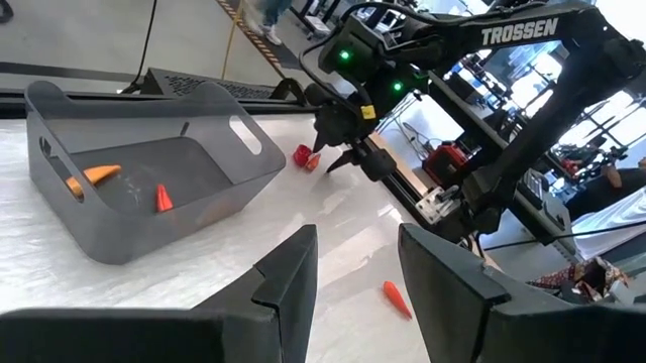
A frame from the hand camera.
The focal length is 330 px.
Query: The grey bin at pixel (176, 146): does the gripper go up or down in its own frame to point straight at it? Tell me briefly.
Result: It's down in the gripper's frame.
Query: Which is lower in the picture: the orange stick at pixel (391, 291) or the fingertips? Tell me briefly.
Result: The orange stick at pixel (391, 291) is lower in the picture.
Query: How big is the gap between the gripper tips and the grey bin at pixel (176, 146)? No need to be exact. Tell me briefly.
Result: About 34 centimetres straight-line.
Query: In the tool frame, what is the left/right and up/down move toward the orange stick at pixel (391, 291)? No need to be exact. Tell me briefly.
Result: The move is 8 centimetres right and 23 centimetres down.
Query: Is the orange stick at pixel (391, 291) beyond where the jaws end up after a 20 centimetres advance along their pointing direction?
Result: yes
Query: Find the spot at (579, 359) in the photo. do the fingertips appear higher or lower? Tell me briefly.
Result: The fingertips are higher in the photo.
